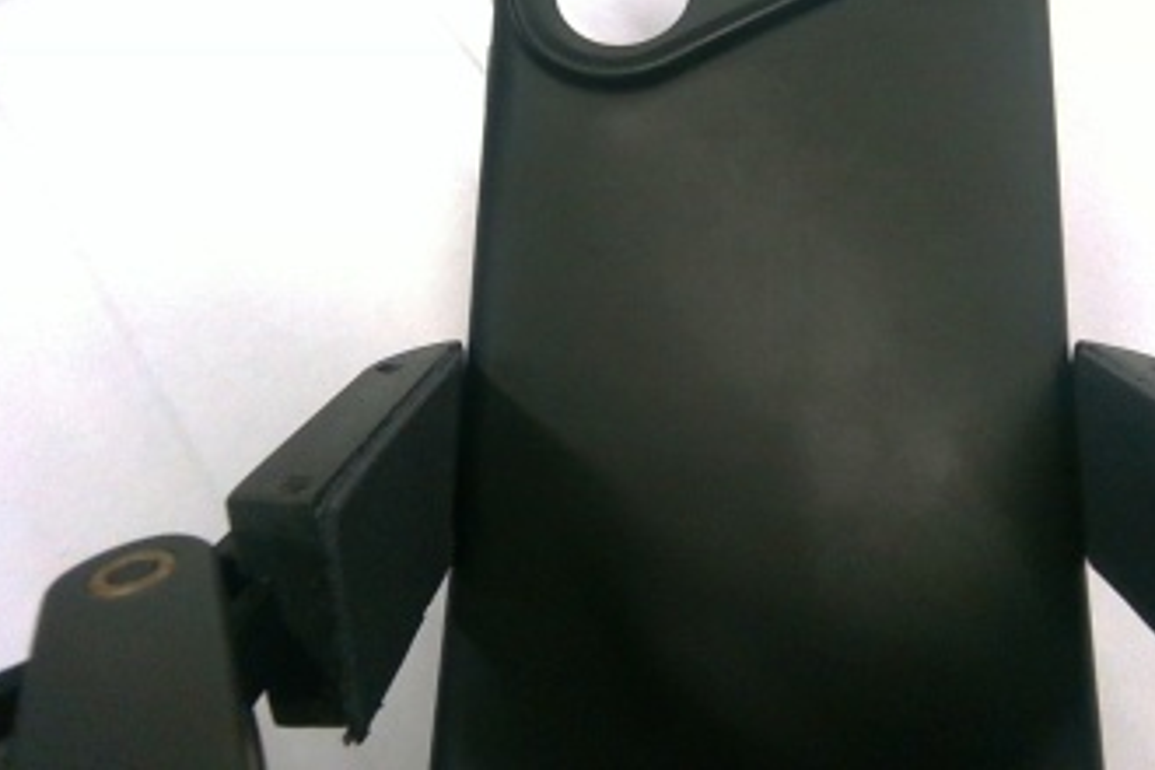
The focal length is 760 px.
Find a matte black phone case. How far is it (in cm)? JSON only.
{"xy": [768, 579], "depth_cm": 7.8}
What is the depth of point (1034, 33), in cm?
9.0
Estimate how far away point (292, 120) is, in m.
0.17
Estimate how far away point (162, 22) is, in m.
0.18
